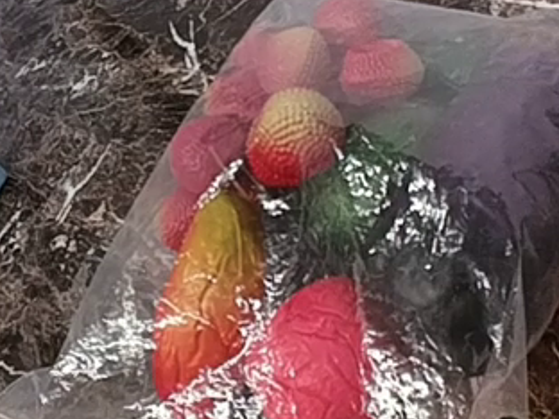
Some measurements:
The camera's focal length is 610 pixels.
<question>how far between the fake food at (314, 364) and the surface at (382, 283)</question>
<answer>About 4.0 cm, straight-line.</answer>
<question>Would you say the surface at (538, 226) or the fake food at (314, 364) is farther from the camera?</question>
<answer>The farther one is the fake food at (314, 364).</answer>
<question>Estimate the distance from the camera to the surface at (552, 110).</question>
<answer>About 19.9 cm from the camera.</answer>
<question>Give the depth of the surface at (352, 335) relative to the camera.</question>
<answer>Maybe 21.9 cm.</answer>
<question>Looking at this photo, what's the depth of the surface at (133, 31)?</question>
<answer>It's 51.3 cm away.</answer>
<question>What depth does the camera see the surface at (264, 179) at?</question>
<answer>Approximately 25.0 cm.</answer>
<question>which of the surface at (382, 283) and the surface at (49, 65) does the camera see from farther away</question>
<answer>The surface at (49, 65) is deeper.</answer>
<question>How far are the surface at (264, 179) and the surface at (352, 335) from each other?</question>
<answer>About 7.3 cm, straight-line.</answer>
